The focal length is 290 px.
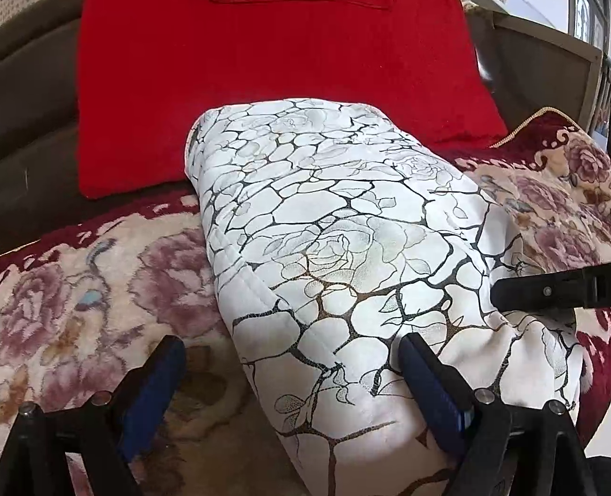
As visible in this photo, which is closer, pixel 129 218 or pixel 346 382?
pixel 346 382

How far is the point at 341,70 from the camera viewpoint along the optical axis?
1.375 feet

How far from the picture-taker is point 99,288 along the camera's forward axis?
0.23m

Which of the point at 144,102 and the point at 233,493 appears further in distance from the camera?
the point at 144,102

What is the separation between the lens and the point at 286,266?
0.476ft

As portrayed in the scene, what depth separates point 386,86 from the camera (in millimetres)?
462

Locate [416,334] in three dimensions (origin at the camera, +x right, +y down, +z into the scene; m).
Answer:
(0.043, 0.033, 0.104)

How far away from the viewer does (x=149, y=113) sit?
326mm

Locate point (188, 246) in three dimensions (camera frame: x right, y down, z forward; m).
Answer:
(-0.121, -0.003, 0.286)

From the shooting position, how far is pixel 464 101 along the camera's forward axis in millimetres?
553

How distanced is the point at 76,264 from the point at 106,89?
247 millimetres

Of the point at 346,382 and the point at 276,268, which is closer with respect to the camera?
the point at 346,382

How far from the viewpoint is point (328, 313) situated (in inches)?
4.78

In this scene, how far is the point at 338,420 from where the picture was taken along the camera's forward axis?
93 mm

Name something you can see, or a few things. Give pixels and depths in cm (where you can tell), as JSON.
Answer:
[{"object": "floral blanket", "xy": [55, 311], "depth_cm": 20.7}, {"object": "garment", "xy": [338, 236]}, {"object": "red cushion", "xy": [272, 61], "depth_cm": 37.5}]

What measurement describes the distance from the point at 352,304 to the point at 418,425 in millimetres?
59

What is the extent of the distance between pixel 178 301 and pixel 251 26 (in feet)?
1.35
